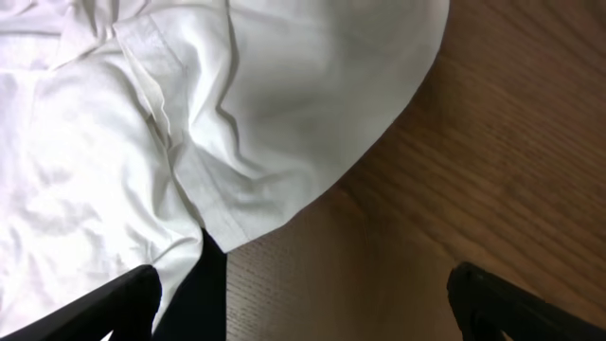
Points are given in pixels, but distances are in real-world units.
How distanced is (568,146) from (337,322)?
23.6cm

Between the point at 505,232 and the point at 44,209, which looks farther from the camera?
the point at 505,232

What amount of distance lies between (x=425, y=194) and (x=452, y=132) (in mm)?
54

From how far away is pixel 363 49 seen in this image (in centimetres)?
22.1

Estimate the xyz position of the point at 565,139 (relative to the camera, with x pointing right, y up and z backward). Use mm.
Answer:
(215, 26, -251)

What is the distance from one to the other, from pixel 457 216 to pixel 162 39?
24.0 centimetres

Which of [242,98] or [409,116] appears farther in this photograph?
[409,116]

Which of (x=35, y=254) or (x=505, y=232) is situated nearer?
(x=35, y=254)

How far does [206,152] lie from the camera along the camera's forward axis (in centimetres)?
21.1

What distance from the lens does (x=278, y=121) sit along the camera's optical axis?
0.707ft

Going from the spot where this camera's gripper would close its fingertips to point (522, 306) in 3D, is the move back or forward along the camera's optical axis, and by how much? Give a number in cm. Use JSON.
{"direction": "back", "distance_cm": 3.0}

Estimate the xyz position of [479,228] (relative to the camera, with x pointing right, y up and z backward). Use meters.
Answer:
(0.138, -0.045, -0.242)

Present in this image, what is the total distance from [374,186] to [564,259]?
17.2 centimetres

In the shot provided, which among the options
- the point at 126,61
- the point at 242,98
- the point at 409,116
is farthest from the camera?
the point at 409,116

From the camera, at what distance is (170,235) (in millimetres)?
195

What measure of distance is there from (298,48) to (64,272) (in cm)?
20.8

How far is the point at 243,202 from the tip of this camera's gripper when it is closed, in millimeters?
120

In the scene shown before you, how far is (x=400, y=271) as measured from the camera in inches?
9.24

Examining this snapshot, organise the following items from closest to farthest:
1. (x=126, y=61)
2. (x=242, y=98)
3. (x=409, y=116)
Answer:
(x=126, y=61), (x=242, y=98), (x=409, y=116)

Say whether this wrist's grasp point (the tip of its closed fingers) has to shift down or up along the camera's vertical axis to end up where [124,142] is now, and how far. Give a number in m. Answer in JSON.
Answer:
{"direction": "up", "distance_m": 0.050}

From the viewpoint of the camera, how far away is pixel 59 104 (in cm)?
17.9

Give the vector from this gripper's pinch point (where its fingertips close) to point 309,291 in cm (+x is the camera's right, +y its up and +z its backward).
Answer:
(0.4, -5.5, -13.2)

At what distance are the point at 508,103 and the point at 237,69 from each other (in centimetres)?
21.5

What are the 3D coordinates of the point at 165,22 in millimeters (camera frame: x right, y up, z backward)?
(-81, 86, -175)

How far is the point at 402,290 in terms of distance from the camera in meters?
0.23

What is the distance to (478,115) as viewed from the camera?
0.24m

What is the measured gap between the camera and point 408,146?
9.33 inches
